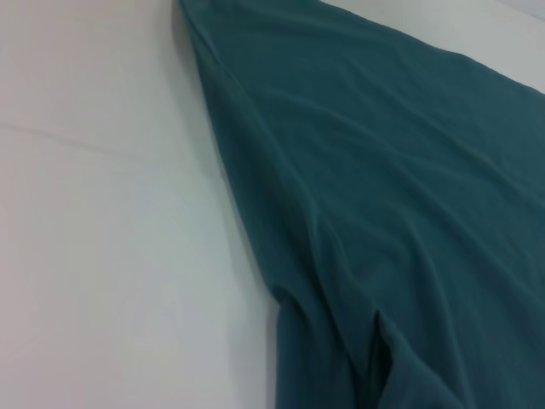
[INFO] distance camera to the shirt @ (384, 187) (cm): 35.1
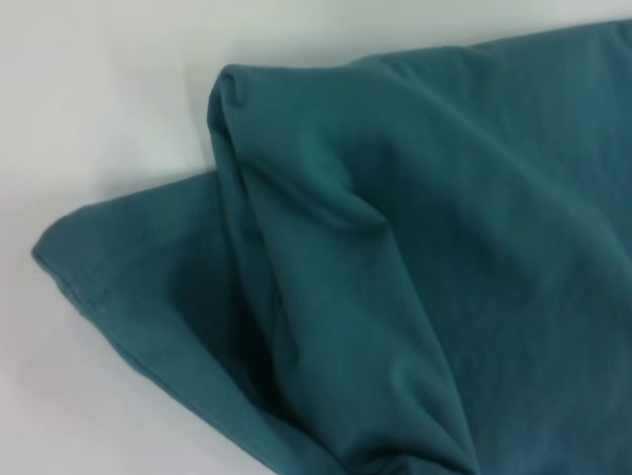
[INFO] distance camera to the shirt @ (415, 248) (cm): 25.0
